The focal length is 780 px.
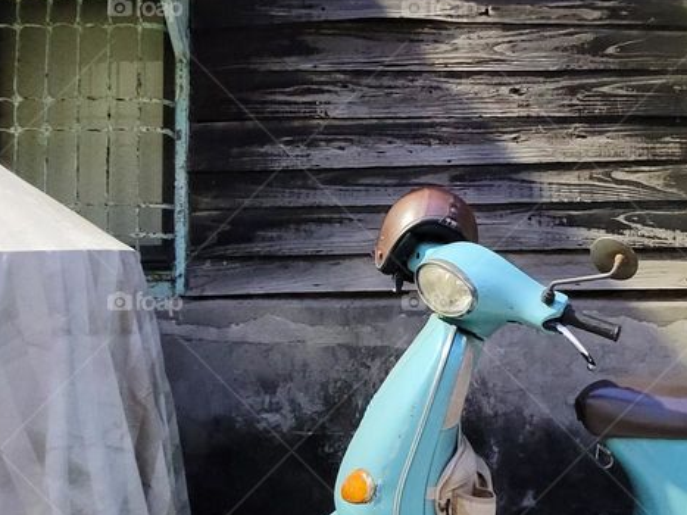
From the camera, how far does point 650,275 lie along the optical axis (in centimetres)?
366

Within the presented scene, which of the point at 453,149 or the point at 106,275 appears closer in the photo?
the point at 106,275

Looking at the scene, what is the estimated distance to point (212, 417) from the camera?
3.69 m

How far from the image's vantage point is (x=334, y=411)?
366cm

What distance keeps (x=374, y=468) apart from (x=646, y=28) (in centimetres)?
268

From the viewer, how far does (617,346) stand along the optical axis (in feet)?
11.6

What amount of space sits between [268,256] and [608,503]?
1980 mm

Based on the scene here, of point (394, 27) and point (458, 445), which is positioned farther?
point (394, 27)

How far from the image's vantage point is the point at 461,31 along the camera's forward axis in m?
3.78

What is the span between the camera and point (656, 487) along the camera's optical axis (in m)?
2.28

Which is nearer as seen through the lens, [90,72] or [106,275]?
[106,275]

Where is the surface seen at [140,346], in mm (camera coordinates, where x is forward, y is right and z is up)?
(2635, -660, -294)

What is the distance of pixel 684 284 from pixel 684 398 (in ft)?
4.96

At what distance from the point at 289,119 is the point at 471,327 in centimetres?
191

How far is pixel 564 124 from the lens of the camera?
3729 mm

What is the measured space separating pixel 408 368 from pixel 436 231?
0.41 meters

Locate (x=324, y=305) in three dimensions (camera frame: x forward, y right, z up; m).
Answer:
(3.72, -0.08, -0.23)

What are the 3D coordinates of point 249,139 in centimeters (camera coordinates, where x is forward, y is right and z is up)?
(384, -44, 57)

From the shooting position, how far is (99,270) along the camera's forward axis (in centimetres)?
252

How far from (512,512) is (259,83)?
2359 millimetres

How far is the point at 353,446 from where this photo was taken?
2.28 meters
